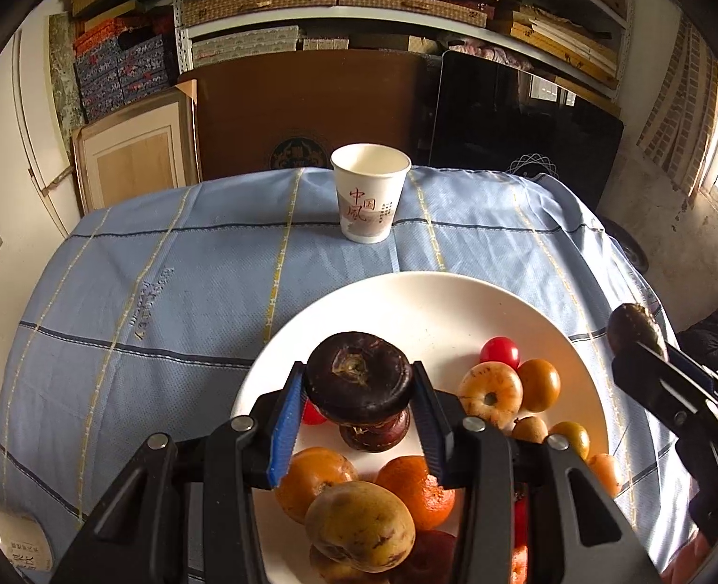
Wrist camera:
What's the depth of pixel (200, 260) in this frame in centimetres? Digits only.
=> 26.6
Pixel (503, 412) to pixel (260, 273), how far in centimetres? Digits only.
=> 22.9
Let me know the depth of pixel (352, 140). (in centimetres) Digits only.
=> 97.1
Less than 40 centimeters from the camera: is that where pixel (229, 404) is?
=> Yes
What's the z-distance of pixel (260, 273) from the camera in centimetres? Digits only.
=> 25.9
How far back from the lens is pixel (375, 389) in centimetres? Digits only.
=> 10.2
